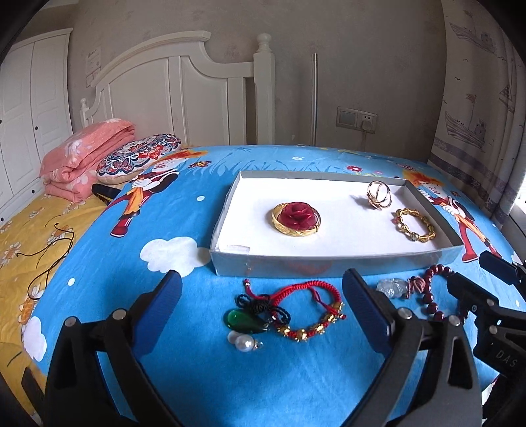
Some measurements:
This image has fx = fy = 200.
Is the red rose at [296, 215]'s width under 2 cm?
nope
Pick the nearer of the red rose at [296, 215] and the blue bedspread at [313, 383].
the blue bedspread
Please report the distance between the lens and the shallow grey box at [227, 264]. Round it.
17 cm
